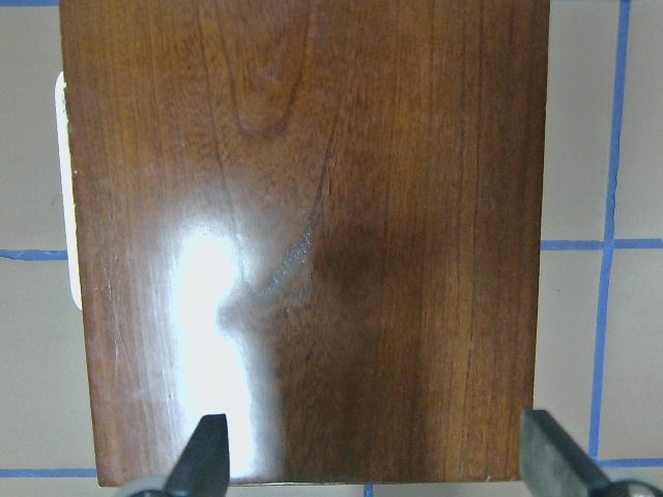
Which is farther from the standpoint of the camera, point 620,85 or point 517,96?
point 620,85

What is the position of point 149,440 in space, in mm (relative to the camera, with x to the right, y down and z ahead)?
(-109, 112, 283)

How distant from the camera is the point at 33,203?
1.564ft

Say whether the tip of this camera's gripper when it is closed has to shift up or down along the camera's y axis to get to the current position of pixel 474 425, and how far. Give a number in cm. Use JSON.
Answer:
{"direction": "down", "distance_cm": 4.6}

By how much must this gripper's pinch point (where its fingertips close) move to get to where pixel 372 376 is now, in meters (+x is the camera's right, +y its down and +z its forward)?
(0.010, 0.016, 0.119)

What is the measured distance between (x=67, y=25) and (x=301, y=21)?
0.12 meters

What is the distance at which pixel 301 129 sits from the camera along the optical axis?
0.26 metres

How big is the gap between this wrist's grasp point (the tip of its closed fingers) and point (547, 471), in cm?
5.5

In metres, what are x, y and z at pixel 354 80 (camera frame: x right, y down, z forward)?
(0.011, -0.091, 0.258)

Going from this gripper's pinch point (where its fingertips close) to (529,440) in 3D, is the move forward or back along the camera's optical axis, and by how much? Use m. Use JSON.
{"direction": "back", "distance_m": 0.021}

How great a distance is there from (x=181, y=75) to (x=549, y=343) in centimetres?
43.3

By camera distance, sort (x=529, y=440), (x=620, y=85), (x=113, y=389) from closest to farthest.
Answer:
(x=529, y=440) → (x=113, y=389) → (x=620, y=85)

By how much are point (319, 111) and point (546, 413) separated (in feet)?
0.61

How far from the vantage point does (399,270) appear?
0.27 m

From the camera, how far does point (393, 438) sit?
0.28 meters

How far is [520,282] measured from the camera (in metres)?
0.27

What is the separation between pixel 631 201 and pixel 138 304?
465 mm

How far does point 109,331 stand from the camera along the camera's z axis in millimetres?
274

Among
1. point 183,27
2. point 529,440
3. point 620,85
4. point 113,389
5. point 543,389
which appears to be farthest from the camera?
point 543,389

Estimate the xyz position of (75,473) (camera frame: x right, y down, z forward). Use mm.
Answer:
(-278, 240, 514)

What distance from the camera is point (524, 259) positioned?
27.0 centimetres

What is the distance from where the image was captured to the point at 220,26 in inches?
9.98

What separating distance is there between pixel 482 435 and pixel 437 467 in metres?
0.03

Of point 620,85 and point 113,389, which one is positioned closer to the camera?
point 113,389

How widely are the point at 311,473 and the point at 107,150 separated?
0.22 meters

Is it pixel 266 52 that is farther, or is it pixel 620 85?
pixel 620 85

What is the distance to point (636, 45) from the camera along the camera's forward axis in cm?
46.0
